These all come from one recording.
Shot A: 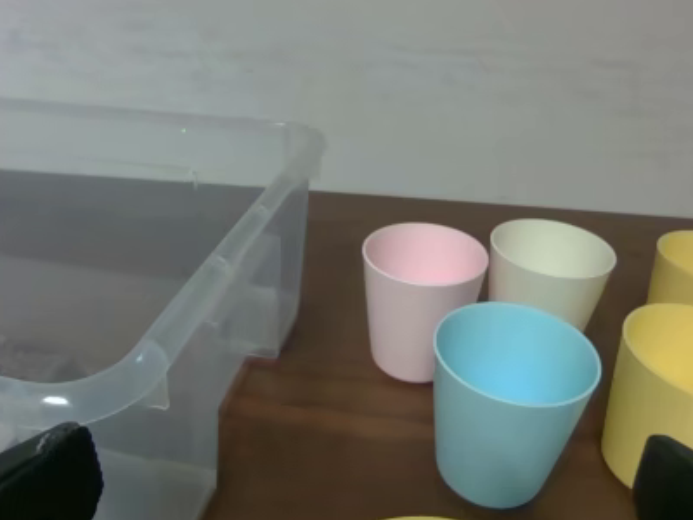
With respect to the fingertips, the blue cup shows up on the right side of the frame.
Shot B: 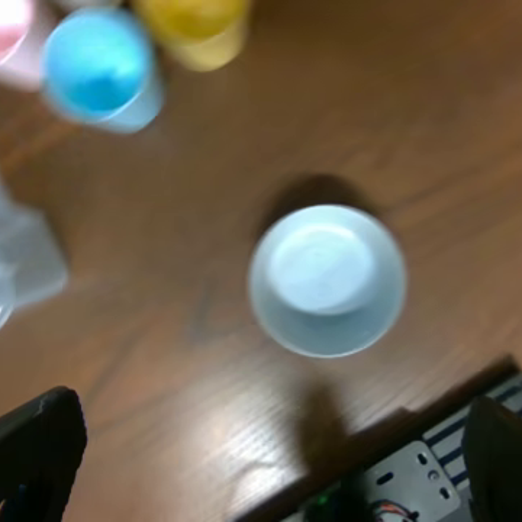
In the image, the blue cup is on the left.
